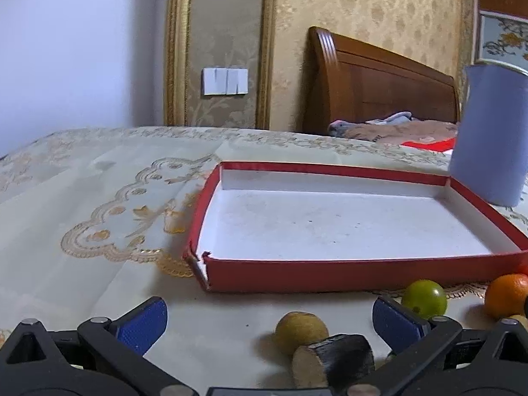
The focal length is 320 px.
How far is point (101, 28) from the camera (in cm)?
72.7
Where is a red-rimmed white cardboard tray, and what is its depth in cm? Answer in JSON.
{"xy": [270, 226], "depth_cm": 30.9}
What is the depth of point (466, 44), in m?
2.255
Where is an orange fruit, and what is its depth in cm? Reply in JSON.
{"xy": [506, 294], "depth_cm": 18.4}
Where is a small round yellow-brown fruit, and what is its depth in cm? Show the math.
Position in the image: (298, 328)
Endpoints: (274, 342), (320, 319)
Size in pixels = √((320 − 274)² + (342 − 319)²) = 51 px
True size ≈ 2.9 cm
Distance = focal length × true size ÷ size in pixels = 320 × 2.9 ÷ 51 = 18.2 cm
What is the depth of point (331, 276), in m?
0.214
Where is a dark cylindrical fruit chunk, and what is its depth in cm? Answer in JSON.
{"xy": [341, 359], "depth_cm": 13.8}
